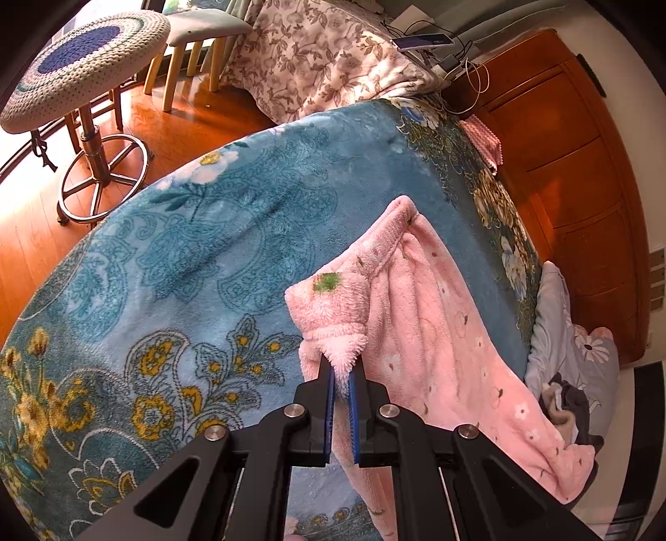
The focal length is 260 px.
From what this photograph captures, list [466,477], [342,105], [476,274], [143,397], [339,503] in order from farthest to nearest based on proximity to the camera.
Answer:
1. [342,105]
2. [476,274]
3. [339,503]
4. [143,397]
5. [466,477]

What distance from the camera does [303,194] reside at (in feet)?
0.871

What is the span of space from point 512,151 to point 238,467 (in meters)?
1.060

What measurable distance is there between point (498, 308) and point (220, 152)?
583mm

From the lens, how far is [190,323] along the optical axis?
0.589 feet

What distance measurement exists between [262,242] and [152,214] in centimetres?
11.0

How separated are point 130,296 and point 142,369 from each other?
58mm

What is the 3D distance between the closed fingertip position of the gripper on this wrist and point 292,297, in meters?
0.046

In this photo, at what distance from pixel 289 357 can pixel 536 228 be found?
1.070 m

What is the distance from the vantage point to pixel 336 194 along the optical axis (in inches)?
11.47

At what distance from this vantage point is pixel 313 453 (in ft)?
0.210

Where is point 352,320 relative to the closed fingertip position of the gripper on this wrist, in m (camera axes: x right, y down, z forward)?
(0.008, -0.020, 0.005)

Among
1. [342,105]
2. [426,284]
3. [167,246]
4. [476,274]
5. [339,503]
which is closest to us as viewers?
[167,246]

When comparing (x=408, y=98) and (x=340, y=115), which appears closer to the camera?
(x=340, y=115)

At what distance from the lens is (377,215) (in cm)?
32.1

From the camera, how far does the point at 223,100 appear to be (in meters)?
0.691

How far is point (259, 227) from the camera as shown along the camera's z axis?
0.232 metres

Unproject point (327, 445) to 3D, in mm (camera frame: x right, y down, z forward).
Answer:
(-3, 46, 67)

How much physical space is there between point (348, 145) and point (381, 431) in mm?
362

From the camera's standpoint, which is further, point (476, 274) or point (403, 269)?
point (476, 274)

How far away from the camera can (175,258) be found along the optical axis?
7.11 inches

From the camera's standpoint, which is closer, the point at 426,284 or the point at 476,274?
the point at 426,284

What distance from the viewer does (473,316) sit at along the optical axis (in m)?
0.390

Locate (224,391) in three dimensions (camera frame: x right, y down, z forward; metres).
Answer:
(-0.091, 0.080, 0.180)

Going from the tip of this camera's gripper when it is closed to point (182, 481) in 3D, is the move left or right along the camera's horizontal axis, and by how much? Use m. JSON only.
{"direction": "left", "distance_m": 0.042}

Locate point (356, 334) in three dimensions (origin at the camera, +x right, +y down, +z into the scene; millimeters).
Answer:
(10, 22, 130)

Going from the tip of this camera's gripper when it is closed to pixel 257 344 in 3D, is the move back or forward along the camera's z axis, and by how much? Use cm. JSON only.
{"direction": "forward", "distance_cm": 7.5}
